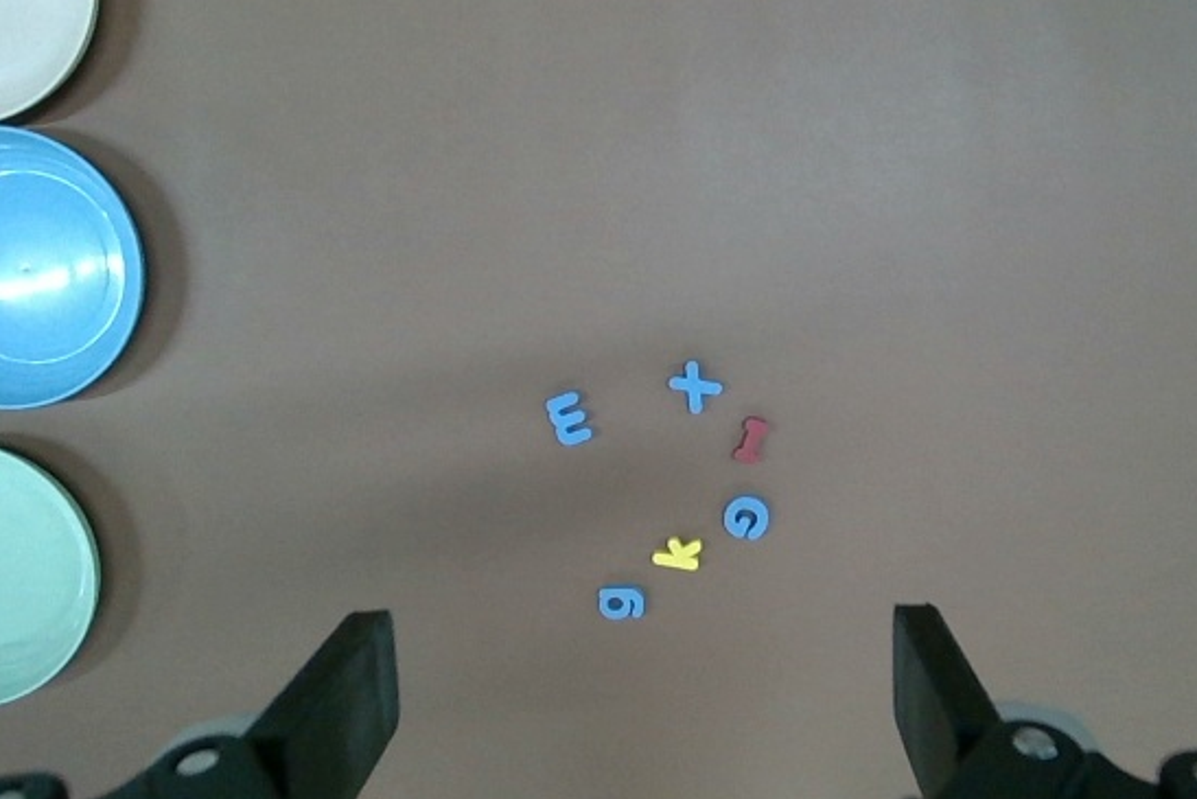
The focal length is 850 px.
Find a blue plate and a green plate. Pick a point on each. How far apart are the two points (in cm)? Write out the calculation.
Blue plate: at (68, 241), depth ≈ 60.4 cm
Green plate: at (49, 561), depth ≈ 62.3 cm
Difference across the image ≈ 23.7 cm
Depth difference = 62.3 - 60.4 = 1.9 cm
Distance = sqrt(difference across the image^2 + depth difference^2) = sqrt(23.7^2 + 1.9^2) = 23.8 cm
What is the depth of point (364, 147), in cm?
60.1
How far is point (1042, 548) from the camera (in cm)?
61.8
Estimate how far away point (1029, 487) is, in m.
0.614
